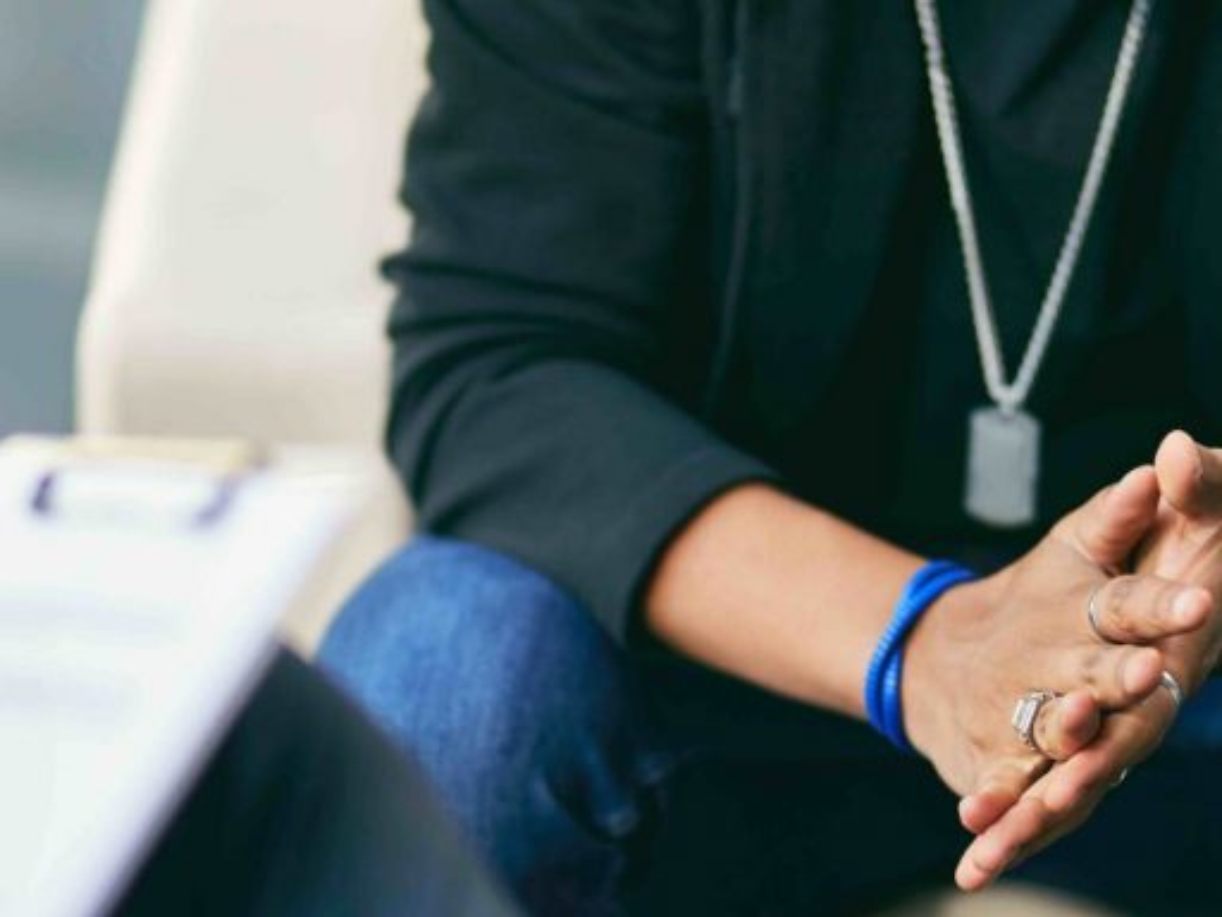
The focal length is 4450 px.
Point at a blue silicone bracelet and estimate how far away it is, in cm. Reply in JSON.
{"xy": [893, 648], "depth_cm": 167.3}
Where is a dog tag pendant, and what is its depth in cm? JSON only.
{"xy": [1003, 466], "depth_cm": 178.1}
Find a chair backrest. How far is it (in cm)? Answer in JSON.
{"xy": [254, 206], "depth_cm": 204.5}
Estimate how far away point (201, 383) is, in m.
1.929
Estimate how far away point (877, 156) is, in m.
1.768
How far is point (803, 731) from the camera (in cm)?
177.3
